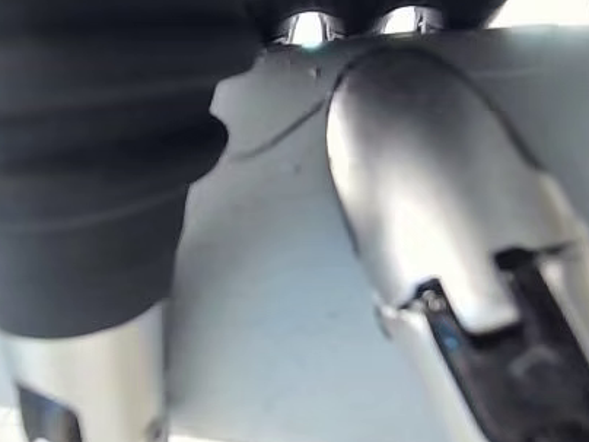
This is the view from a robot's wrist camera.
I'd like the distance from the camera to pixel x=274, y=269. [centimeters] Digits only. 7.6
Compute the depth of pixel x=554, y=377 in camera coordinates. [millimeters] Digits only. 64
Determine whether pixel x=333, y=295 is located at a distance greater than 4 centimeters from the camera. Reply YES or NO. YES
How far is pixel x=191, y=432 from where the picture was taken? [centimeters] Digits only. 8.3
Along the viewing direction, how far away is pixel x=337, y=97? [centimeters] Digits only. 7.4
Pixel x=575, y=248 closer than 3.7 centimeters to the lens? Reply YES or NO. NO
